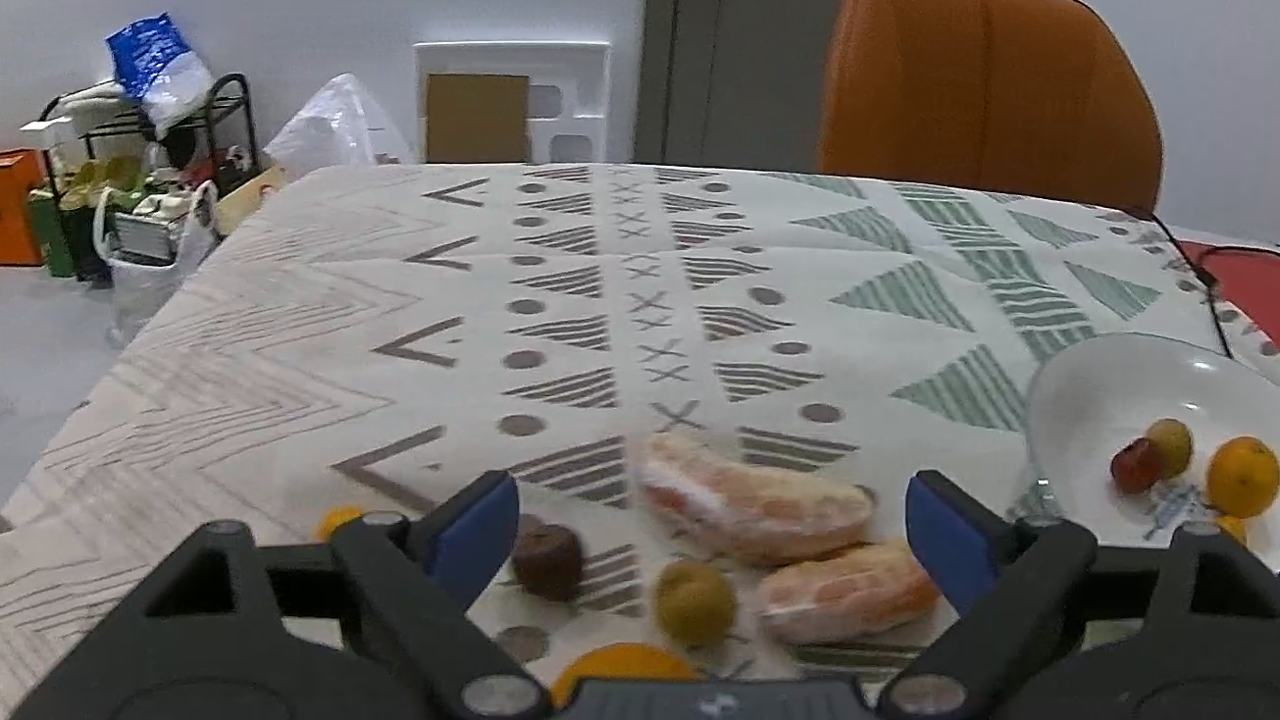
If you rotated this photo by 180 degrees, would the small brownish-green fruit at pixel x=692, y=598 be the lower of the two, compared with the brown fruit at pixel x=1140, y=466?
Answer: no
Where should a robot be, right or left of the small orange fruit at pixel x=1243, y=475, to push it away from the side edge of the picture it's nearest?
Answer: right
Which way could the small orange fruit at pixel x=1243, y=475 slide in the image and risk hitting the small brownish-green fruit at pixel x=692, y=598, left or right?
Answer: left
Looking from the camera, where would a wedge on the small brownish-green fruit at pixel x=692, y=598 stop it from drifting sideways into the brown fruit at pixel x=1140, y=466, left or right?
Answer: right
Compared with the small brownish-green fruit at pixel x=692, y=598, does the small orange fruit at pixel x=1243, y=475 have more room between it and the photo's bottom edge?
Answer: yes
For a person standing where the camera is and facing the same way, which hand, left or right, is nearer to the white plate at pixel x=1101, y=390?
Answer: right
